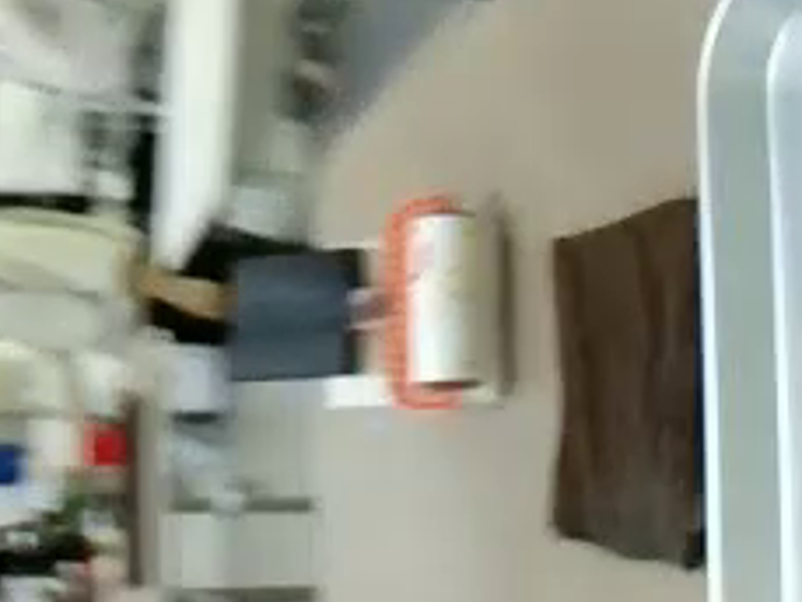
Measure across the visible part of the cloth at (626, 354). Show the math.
Physical span ≈ 16.4 cm
Edge pixels: (626, 222), (626, 554)
Span in the image = 554 - 222 = 332 px
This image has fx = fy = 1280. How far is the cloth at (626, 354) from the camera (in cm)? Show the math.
Depth = focal length × physical span / span in the image = 1280 × 16.4 / 332 = 63.2 cm
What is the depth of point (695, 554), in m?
0.564
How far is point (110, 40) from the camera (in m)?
4.258
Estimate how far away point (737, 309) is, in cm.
51.6
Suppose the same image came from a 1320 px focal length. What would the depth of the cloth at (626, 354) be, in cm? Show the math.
Depth = focal length × physical span / span in the image = 1320 × 16.4 / 332 = 65.2 cm
